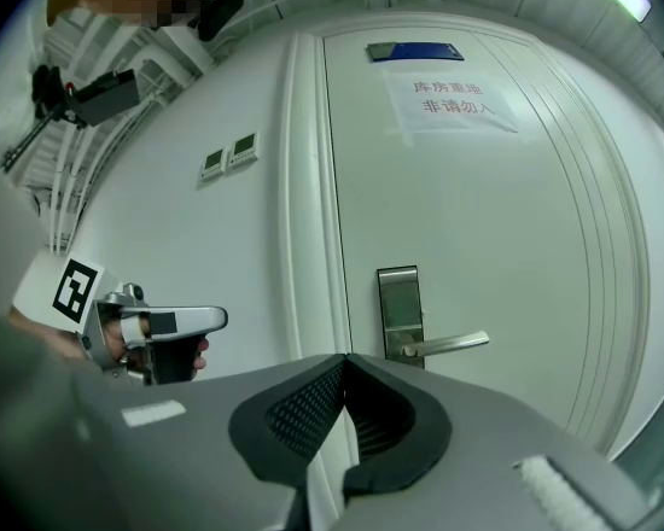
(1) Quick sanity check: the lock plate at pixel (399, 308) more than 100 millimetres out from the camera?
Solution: yep
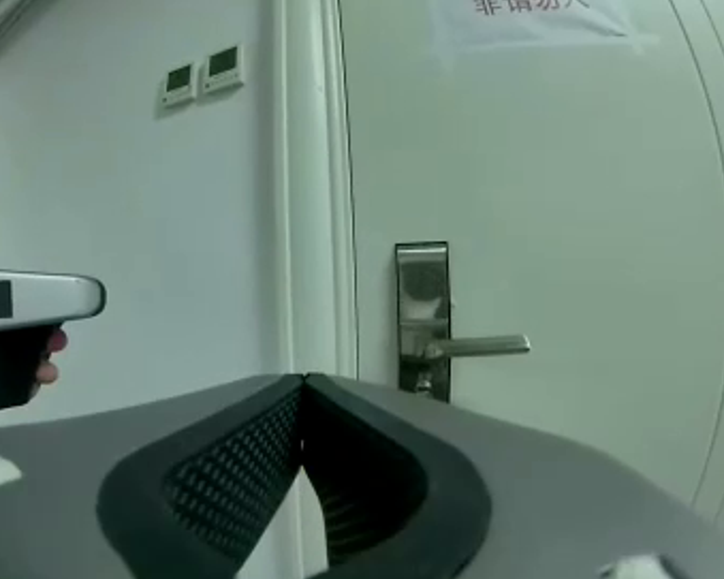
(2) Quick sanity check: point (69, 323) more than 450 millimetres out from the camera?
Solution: yep
